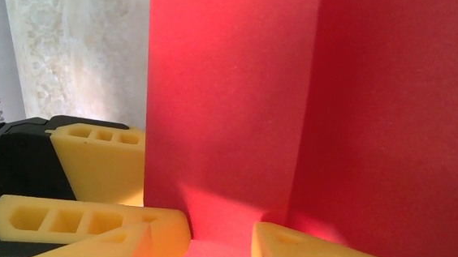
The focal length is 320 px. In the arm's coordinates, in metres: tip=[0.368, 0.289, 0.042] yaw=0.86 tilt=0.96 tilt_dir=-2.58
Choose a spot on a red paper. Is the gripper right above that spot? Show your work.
Red paper: at (234, 10)
Where the gripper would land: (218, 230)
Gap right in the picture ≈ 0.003 m
Gap up in the picture ≈ 0.064 m
Picture right, in the arm's axes = (cos(yaw), sin(yaw)) = (cos(0.86), sin(0.86)) = (0.652, 0.758)
Picture up, in the arm's axes = (-sin(yaw), cos(yaw)) = (-0.758, 0.652)
Move = gap right * picture right + gap up * picture up = 0.003 * (0.652, 0.758) + 0.064 * (-0.758, 0.652) = (-0.047, 0.044) m
Target = tip + move = (0.368, 0.289) + (-0.047, 0.044) = (0.321, 0.333) m
Distance to move = sqrt((-0.047)^2 + 0.044^2) = 0.064 m
Lined up (within 0.02 m)? 0.064 >= 0.02, so no
